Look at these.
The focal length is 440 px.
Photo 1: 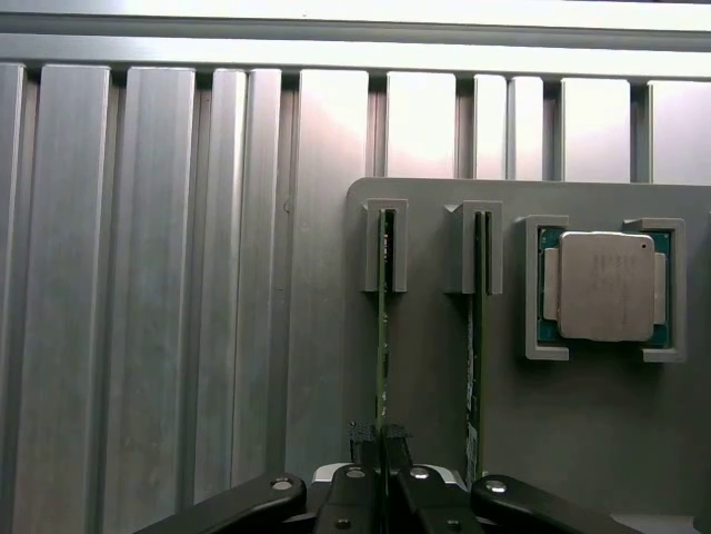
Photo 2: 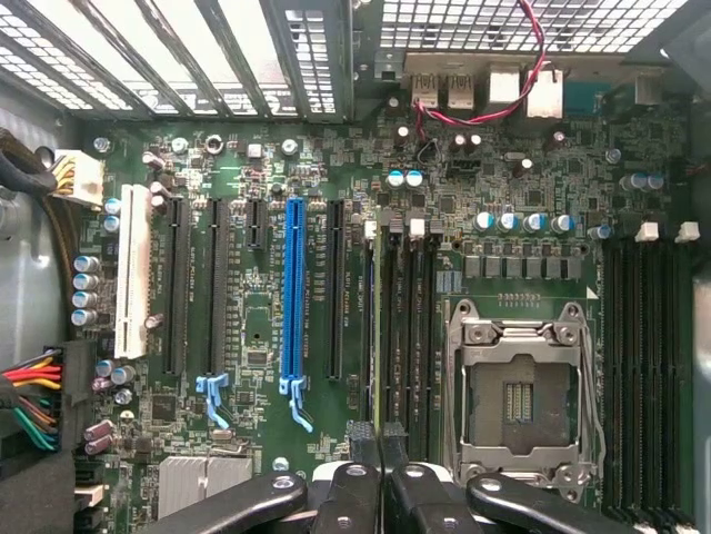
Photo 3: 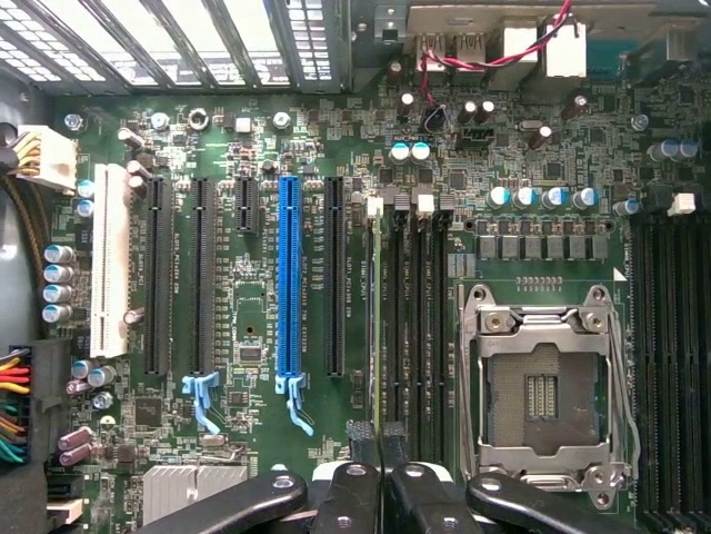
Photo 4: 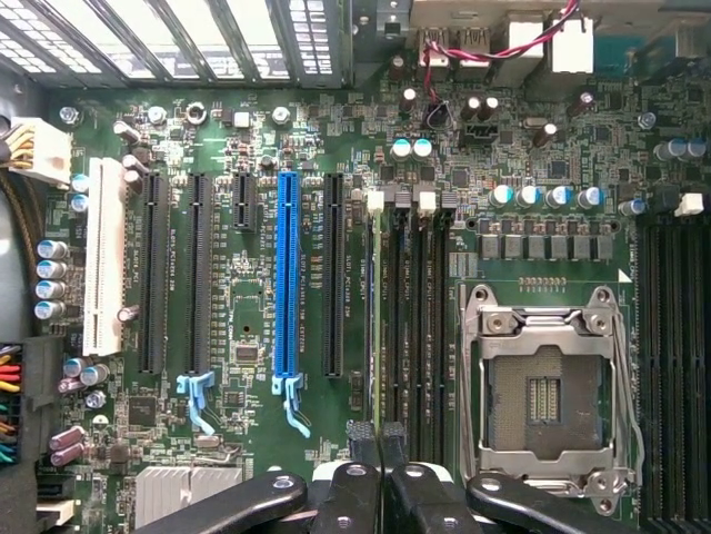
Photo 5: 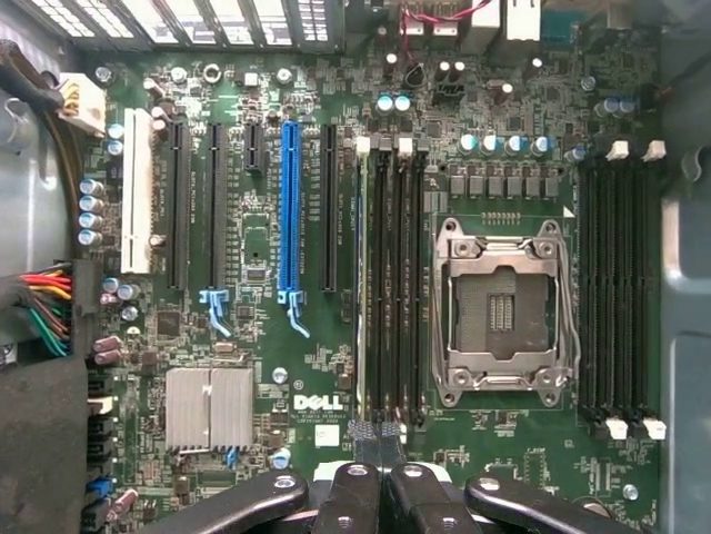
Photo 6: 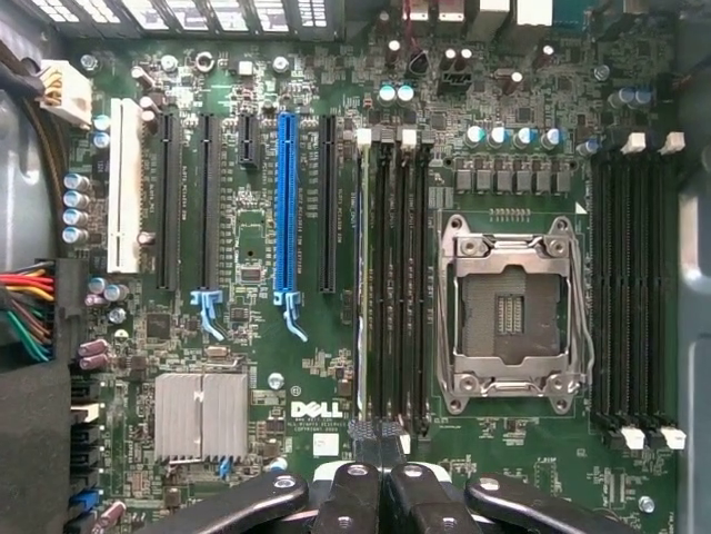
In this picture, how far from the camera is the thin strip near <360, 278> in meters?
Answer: The camera is 0.225 m from the thin strip near <360, 278>.
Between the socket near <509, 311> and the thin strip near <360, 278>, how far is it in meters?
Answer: The distance is about 0.079 m.
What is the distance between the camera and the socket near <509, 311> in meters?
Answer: The depth is 0.226 m.
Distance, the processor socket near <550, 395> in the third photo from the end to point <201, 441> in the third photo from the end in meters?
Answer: Approximately 0.158 m.
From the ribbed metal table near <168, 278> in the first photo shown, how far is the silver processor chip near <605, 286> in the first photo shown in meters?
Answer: I'd say 0.182 m.
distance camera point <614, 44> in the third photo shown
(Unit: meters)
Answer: Roughly 0.196 m from the viewpoint.
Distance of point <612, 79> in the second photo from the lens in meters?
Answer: Looks like 0.212 m.
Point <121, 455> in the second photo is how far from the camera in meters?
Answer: Point <121, 455> in the second photo sits about 0.223 m away.
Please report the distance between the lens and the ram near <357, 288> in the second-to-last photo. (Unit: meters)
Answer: Somewhere near 0.239 m.
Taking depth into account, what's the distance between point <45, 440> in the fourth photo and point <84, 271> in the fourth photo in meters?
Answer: Estimated: 0.074 m.
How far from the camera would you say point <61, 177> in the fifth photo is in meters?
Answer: The camera is 0.232 m from point <61, 177> in the fifth photo.
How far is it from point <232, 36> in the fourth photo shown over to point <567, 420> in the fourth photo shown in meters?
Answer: I'd say 0.213 m.
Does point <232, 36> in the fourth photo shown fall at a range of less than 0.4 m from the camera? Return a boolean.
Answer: True
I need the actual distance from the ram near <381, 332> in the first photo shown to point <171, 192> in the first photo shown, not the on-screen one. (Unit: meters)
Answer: Best guess: 0.112 m.
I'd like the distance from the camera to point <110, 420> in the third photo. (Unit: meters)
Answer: The depth is 0.202 m.
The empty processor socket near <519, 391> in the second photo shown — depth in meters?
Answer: Maybe 0.222 m.
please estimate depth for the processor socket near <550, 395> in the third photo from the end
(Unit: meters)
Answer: The processor socket near <550, 395> in the third photo from the end sits about 0.195 m away.
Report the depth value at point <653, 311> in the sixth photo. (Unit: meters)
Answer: It's roughly 0.225 m from the lens.
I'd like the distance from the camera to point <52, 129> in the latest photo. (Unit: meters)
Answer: Somewhere near 0.216 m.
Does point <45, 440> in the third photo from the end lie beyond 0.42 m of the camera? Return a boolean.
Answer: False
